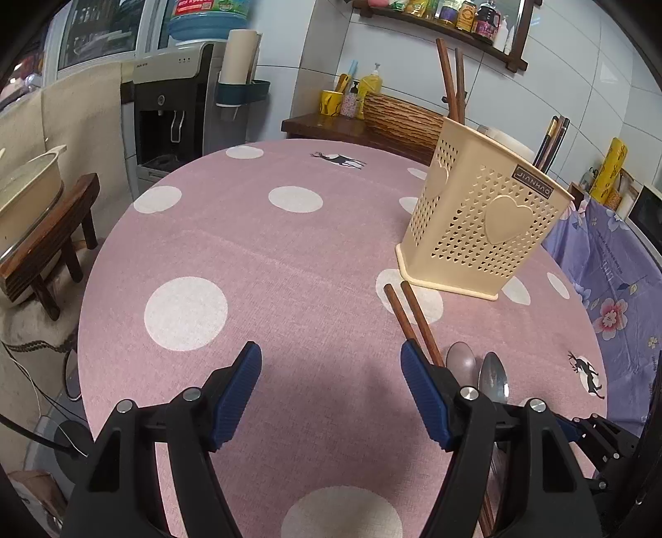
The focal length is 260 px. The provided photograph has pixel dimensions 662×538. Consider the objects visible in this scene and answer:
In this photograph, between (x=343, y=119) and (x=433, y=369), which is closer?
(x=433, y=369)

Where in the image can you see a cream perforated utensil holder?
(484,232)

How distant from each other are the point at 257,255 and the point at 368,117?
719 mm

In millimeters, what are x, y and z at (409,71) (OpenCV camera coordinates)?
(335, -883, 783)

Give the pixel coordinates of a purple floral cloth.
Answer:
(612,269)

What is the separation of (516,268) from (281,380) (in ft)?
0.828

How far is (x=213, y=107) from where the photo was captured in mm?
541

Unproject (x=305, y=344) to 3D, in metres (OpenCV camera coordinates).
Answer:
(-0.018, 0.047, 0.173)

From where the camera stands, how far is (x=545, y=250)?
0.434 m

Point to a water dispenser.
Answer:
(174, 104)

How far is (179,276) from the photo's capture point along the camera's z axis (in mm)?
188

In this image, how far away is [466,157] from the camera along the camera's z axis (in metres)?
0.150

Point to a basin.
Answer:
(25, 198)

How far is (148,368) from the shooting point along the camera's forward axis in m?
0.129

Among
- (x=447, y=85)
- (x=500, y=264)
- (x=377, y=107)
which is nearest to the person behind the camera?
(x=447, y=85)

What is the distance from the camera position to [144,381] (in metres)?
0.122

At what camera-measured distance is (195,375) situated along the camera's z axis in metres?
0.137

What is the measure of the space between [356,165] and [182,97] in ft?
1.726

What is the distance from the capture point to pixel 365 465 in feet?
0.394

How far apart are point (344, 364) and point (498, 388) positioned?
12.6 centimetres

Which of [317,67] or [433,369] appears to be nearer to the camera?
[433,369]
